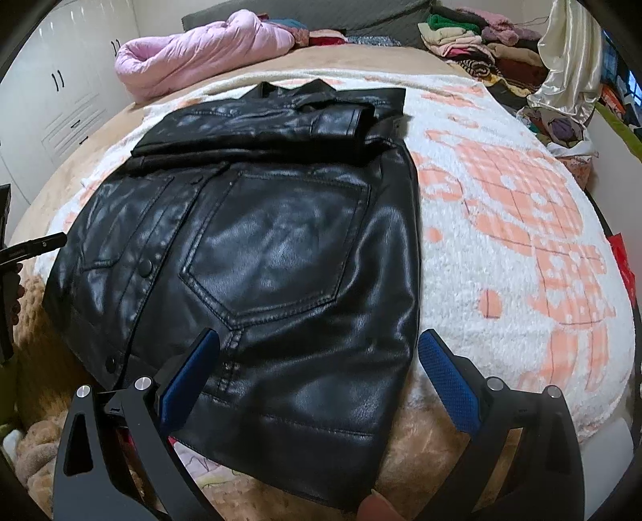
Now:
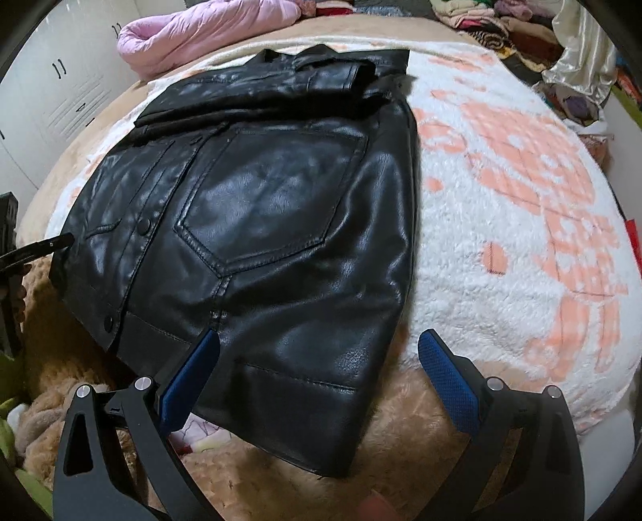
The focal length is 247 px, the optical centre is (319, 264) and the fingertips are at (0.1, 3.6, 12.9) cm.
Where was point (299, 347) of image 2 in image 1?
[317, 400]
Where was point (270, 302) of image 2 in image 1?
[284, 355]
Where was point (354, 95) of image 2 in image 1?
[357, 141]
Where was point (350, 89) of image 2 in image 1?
[354, 136]
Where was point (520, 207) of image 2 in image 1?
[513, 251]
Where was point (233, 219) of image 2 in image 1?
[241, 270]
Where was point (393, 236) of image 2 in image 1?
[401, 293]
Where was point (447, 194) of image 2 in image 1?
[446, 245]
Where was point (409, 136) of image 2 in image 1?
[412, 188]
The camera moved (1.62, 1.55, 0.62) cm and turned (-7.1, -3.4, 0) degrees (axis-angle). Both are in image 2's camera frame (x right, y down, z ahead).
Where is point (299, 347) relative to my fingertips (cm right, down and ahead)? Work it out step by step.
Match in image 1: (317, 400)
Lens distortion: large, but it mostly cancels out here
With the camera's turn undone = (317, 400) rotated by (7.1, 3.4, 0) degrees = (331, 363)
Shift in x = 331 - 299 = 32 px
Pixels from centre = 331 - 319 = 12 px
Depth = (focal length · move right - pixels from centre · move ahead) / shift = (247 · 1.62 - 12 · 0.62) / 32 = (400.14 - 7.44) / 32 = 392.7 / 32 = 12.3 cm
Right of the camera ≈ -1.0 cm
Down from the camera ≈ 4.3 cm
From the fingertips = (right, down, depth) - fingertips = (-1.0, 4.3, 12.3) - (0.1, 3.6, 12.9) = (-1.1, 0.7, -0.6) cm
Is that point where the fingertips would close? yes
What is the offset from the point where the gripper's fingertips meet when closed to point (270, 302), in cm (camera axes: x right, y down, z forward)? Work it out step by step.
Match in image 1: (284, 355)
Lens distortion: small
With the camera's turn undone = (284, 355) rotated by (7.1, 3.4, 0) degrees = (300, 321)
Shift in x = 300 - 270 = 30 px
Pixels from centre = 300 - 319 = -19 px
Depth = (focal length · move right - pixels from centre · move ahead) / shift = (247 · 1.62 - (-19) · 0.62) / 30 = (400.14 - (-11.78)) / 30 = 411.92 / 30 = 13.7 cm
Right of the camera = (x - centre x) · depth / focal length = (270 - 319) · 13.7 / 247 = -2.7 cm
Down from the camera = (y - centre y) · depth / focal length = (302 - 264) · 13.7 / 247 = 2.1 cm
From the fingertips = (right, down, depth) - fingertips = (-2.7, 2.1, 13.7) - (0.1, 3.6, 12.9) = (-2.8, -1.5, 0.8) cm
Is that point where the fingertips would close? maybe
